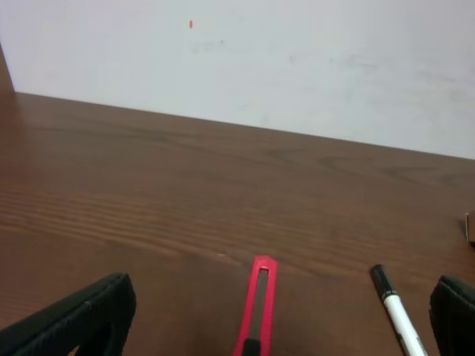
From the camera, which is not to the left of the other, the knife @ (259, 303) or the black-and-white marker @ (396, 316)?
[1] the black-and-white marker [2] the knife
[1] the black-and-white marker
Suppose the robot picks up the knife @ (259, 303), then the black-and-white marker @ (396, 316). Which way does its hand move between the picks, left or right?
[1] left [2] right
[2] right
